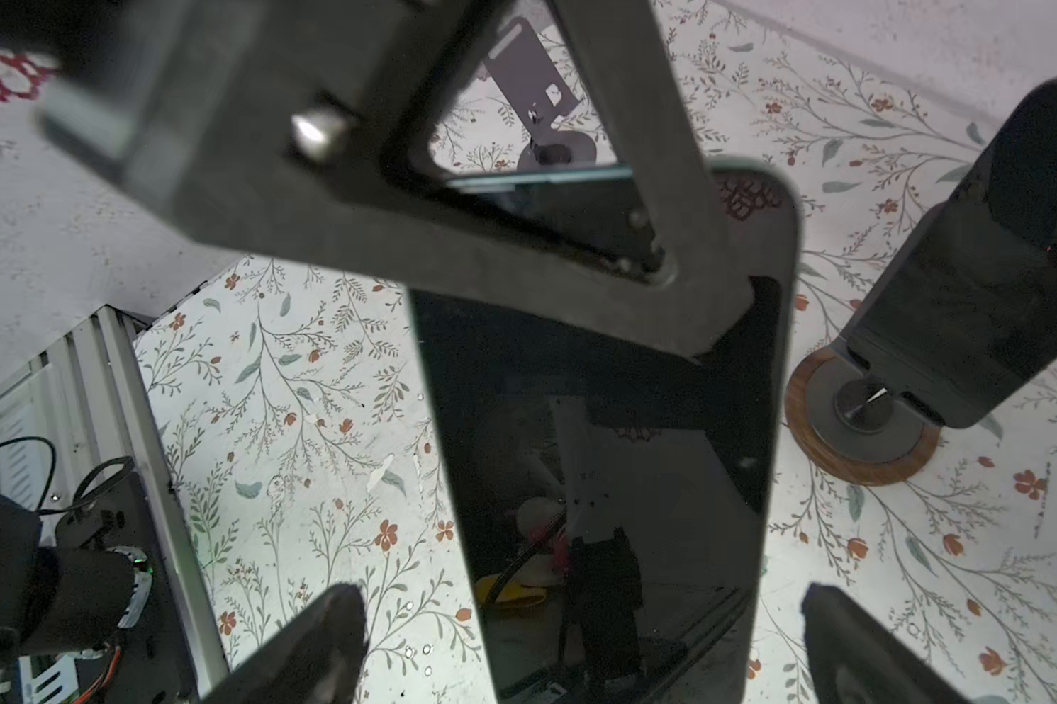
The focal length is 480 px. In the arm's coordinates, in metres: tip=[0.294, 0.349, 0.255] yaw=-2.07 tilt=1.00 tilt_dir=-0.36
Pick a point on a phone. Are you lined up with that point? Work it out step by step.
Phone: pixel (610, 481)
Going straight down, the gripper lands at: (602, 616)
Error right in the picture ≈ 0.008 m
Error up in the picture ≈ 0.024 m
Picture right, in the arm's axes = (cos(yaw), sin(yaw)) = (cos(-2.07), sin(-2.07)) = (-0.479, -0.878)
Picture up, in the arm's axes = (-sin(yaw), cos(yaw)) = (0.878, -0.479)
Move = error right × picture right + error up × picture up = 0.008 × (-0.479, -0.878) + 0.024 × (0.878, -0.479) = (0.017, -0.019) m
Goal = tip + move = (0.294, 0.349) + (0.017, -0.019) = (0.311, 0.330) m
Length of the move = √(0.017² + (-0.019)²) = 0.025 m
Lined up (within 0.02 m)? 0.025 ≥ 0.02, so no
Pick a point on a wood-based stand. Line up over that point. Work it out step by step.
Wood-based stand: pixel (860, 438)
Going straight down, the gripper lands at: (602, 616)
Error right in the picture ≈ 0.138 m
Error up in the picture ≈ 0.098 m
Picture right, in the arm's axes = (cos(yaw), sin(yaw)) = (cos(-2.07), sin(-2.07)) = (-0.479, -0.878)
Picture up, in the arm's axes = (-sin(yaw), cos(yaw)) = (0.878, -0.479)
Move = error right × picture right + error up × picture up = 0.138 × (-0.479, -0.878) + 0.098 × (0.878, -0.479) = (0.020, -0.168) m
Goal = tip + move = (0.294, 0.349) + (0.020, -0.168) = (0.314, 0.181) m
Length of the move = √(0.020² + (-0.168)²) = 0.169 m
Lined up already (within 0.02 m)? 0.169 ≥ 0.02, so no
